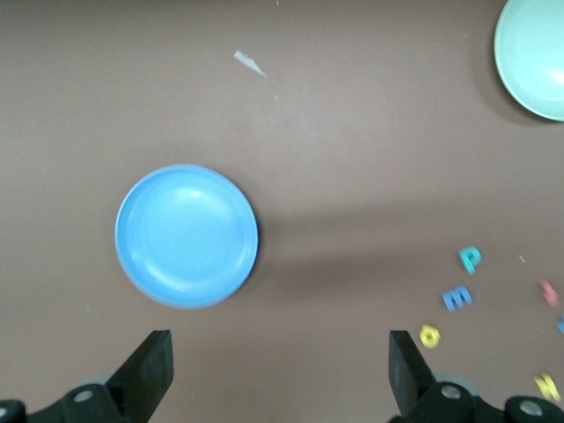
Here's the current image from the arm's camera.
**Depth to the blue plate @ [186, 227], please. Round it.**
roughly 52 centimeters

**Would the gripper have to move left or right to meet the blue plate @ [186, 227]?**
left

